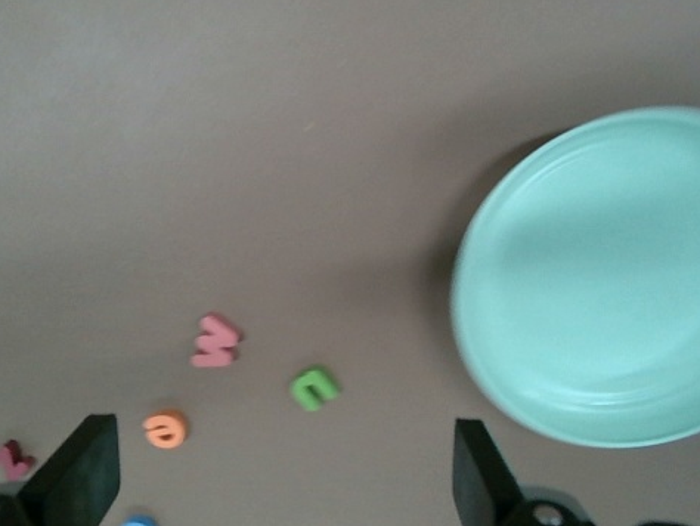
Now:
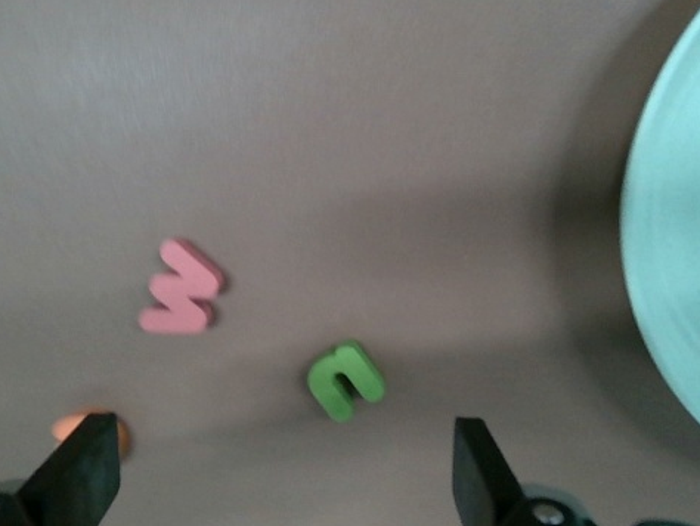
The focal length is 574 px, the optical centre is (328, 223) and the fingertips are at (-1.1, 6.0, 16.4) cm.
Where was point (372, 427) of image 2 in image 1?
[330, 413]
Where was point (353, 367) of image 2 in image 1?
[318, 381]
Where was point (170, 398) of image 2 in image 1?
[211, 402]
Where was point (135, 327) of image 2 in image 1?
[187, 365]
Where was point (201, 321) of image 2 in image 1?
[227, 359]
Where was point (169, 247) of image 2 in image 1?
[205, 319]
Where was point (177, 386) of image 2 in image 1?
[215, 395]
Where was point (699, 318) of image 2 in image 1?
[503, 338]
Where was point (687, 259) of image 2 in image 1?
[496, 304]
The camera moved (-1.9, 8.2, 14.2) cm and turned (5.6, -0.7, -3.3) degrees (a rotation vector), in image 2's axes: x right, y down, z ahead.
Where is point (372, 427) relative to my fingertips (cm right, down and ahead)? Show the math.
In image 1: (330, 413)
Lens distortion: small
Without the rotation = (330, 413) rotated by (-5.6, 0.7, 3.3) degrees = (324, 478)
Shift in y = 478 - 427 = 51 px
Pixels from centre = 478 - 223 = 255 px
Depth = (focal length · move down - pixels from centre · move ahead) / shift = (574 · 8.2 - 255 · 14.2) / 51 = (4706.8 - 3621) / 51 = 1085.8 / 51 = 21.3 cm
Right of the camera = (x - centre x) · depth / focal length = (372 - 328) · 21.3 / 574 = 1.6 cm
Down from the camera = (y - centre y) · depth / focal length = (427 - 223) · 21.3 / 574 = 7.6 cm
Offset = (right, down, depth) - fingertips = (1.6, 7.6, 21.3) - (-1.1, 6.0, 16.4) = (2.7, 1.6, 4.9) cm
Between the fingers? no
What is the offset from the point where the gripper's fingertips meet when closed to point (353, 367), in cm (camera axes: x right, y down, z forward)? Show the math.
In image 1: (318, 381)
Lens distortion: small
Without the rotation = (318, 381) rotated by (-5.6, 0.7, 3.3) degrees = (314, 442)
Shift in y = 442 - 367 = 75 px
Pixels from centre = 442 - 223 = 219 px
Depth = (focal length · move down - pixels from centre · move ahead) / shift = (574 · 8.2 - 219 · 14.2) / 75 = (4706.8 - 3109.8) / 75 = 1597 / 75 = 21.3 cm
Right of the camera = (x - centre x) · depth / focal length = (353 - 328) · 21.3 / 574 = 0.9 cm
Down from the camera = (y - centre y) · depth / focal length = (367 - 223) · 21.3 / 574 = 5.3 cm
Offset = (right, down, depth) - fingertips = (0.9, 5.3, 21.3) - (-1.1, 6.0, 16.4) = (2.0, -0.7, 4.9) cm
Between the fingers? no
